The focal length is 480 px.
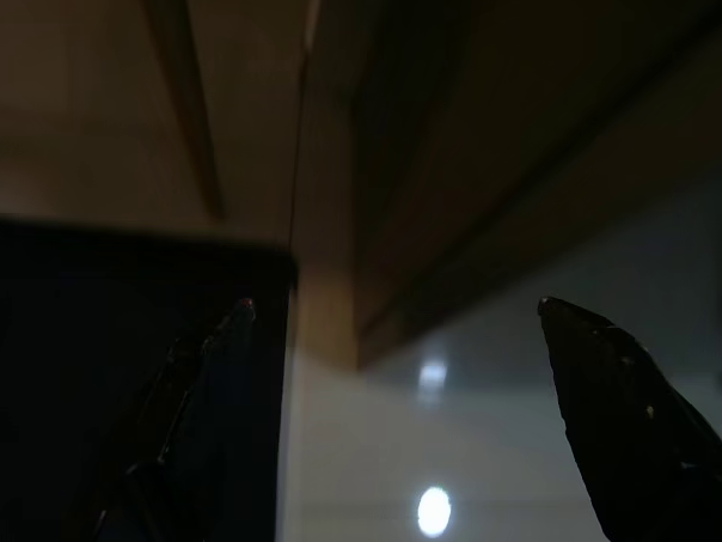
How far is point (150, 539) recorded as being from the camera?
2.57 inches

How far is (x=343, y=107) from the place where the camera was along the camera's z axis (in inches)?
34.86

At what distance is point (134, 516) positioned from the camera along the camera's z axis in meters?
0.064

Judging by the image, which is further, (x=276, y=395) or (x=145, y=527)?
(x=276, y=395)

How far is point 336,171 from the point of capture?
854 mm

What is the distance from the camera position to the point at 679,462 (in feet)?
0.216

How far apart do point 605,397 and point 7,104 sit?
3.416 feet

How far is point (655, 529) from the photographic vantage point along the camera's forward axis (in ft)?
0.227

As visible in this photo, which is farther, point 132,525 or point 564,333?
point 564,333

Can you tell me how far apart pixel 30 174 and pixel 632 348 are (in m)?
0.982

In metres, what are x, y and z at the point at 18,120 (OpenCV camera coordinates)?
(-0.594, -0.262, 0.828)

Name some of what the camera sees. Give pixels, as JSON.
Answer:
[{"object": "floor tiles", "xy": [435, 509]}]

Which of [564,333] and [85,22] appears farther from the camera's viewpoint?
[85,22]

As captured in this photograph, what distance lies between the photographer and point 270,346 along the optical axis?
2.398ft

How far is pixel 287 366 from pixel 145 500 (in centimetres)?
68.0

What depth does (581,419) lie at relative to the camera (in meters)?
0.090

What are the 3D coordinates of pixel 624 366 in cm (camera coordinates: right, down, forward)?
(4.4, 1.6, 7.9)

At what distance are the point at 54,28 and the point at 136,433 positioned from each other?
1043 millimetres
